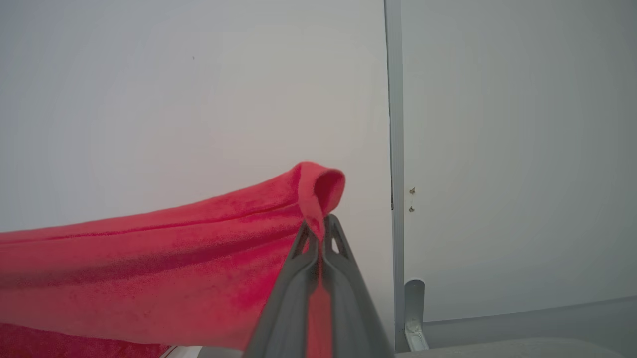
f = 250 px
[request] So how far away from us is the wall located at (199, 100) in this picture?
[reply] approximately 39.5 cm
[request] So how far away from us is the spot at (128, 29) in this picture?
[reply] approximately 38.8 cm
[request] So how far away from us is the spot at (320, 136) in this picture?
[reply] approximately 42.7 cm
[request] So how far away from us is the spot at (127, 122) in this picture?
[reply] approximately 36.5 cm
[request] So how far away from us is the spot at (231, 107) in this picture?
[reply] approximately 39.3 cm
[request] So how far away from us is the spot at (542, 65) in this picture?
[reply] approximately 43.8 cm
